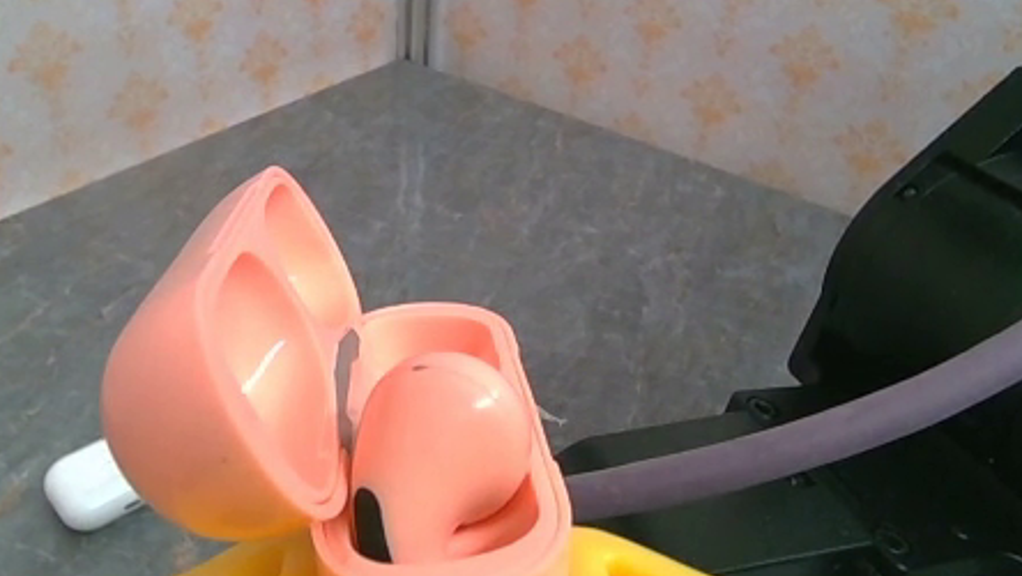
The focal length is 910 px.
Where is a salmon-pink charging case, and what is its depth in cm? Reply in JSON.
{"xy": [222, 404], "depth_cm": 6.0}
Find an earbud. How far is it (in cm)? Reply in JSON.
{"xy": [440, 459], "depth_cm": 7.1}
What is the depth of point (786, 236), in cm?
69.7
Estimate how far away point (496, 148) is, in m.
0.803
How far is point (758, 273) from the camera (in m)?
0.654
